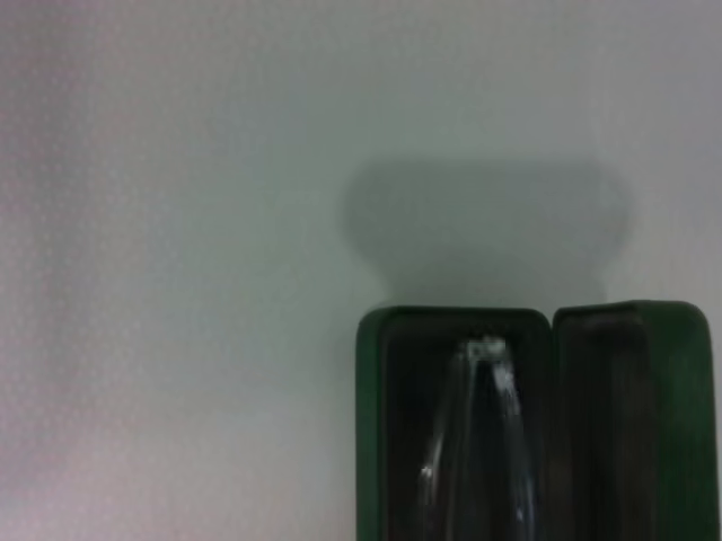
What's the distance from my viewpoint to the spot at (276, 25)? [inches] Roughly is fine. around 8 in
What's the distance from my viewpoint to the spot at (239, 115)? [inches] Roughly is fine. around 8 in
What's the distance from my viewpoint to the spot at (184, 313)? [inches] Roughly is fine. around 8 in
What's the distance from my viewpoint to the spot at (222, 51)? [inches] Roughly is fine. around 8 in
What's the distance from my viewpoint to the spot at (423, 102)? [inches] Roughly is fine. around 9 in
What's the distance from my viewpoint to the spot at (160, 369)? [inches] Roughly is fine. around 8 in
